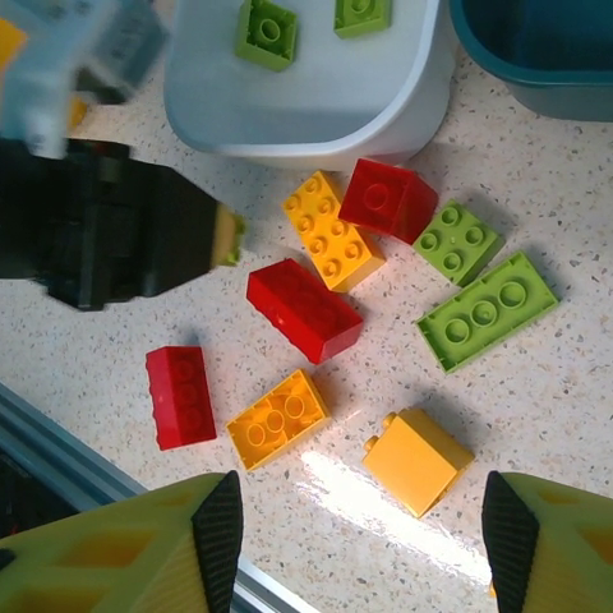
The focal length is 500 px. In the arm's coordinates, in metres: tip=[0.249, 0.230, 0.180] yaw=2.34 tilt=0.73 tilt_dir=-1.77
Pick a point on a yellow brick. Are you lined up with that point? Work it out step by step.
Yellow brick: at (285, 414)
Spot straight below the gripper: (519, 419)
Offset right in the image ~ -0.124 m
Offset up in the image ~ 0.001 m
Image right, in the arm's axes = (cos(yaw), sin(yaw)) = (cos(2.34), sin(2.34)) = (-0.696, 0.718)
Image up, in the arm's axes = (-sin(yaw), cos(yaw)) = (-0.718, -0.696)
Move = offset right * image right + offset up * image up = -0.124 * (-0.696, 0.718) + 0.001 * (-0.718, -0.696) = (0.086, -0.090) m
New position = tip + move = (0.249, 0.230) + (0.086, -0.090) = (0.335, 0.140) m
Length of the move = sqrt(0.086**2 + (-0.090)**2) = 0.124 m
Lined up (within 0.02 m)? 0.124 >= 0.02, so no
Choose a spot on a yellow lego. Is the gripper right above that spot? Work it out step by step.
Yellow lego: at (345, 254)
Spot straight below the gripper: (519, 419)
Offset right in the image ~ -0.083 m
Offset up in the image ~ 0.087 m
Image right, in the arm's axes = (cos(yaw), sin(yaw)) = (cos(2.34), sin(2.34)) = (-0.696, 0.718)
Image up, in the arm's axes = (-sin(yaw), cos(yaw)) = (-0.718, -0.696)
Move = offset right * image right + offset up * image up = -0.083 * (-0.696, 0.718) + 0.087 * (-0.718, -0.696) = (-0.005, -0.120) m
New position = tip + move = (0.249, 0.230) + (-0.005, -0.120) = (0.244, 0.110) m
Length of the move = sqrt((-0.005)**2 + (-0.120)**2) = 0.120 m
Lined up (within 0.02 m)? 0.120 >= 0.02, so no
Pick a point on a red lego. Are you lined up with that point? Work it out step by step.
Red lego: at (291, 296)
Spot straight below the gripper: (519, 419)
Offset right in the image ~ -0.112 m
Offset up in the image ~ 0.065 m
Image right, in the arm's axes = (cos(yaw), sin(yaw)) = (cos(2.34), sin(2.34)) = (-0.696, 0.718)
Image up, in the arm's axes = (-sin(yaw), cos(yaw)) = (-0.718, -0.696)
Move = offset right * image right + offset up * image up = -0.112 * (-0.696, 0.718) + 0.065 * (-0.718, -0.696) = (0.031, -0.126) m
New position = tip + move = (0.249, 0.230) + (0.031, -0.126) = (0.280, 0.104) m
Length of the move = sqrt(0.031**2 + (-0.126)**2) = 0.130 m
Lined up (within 0.02 m)? 0.130 >= 0.02, so no
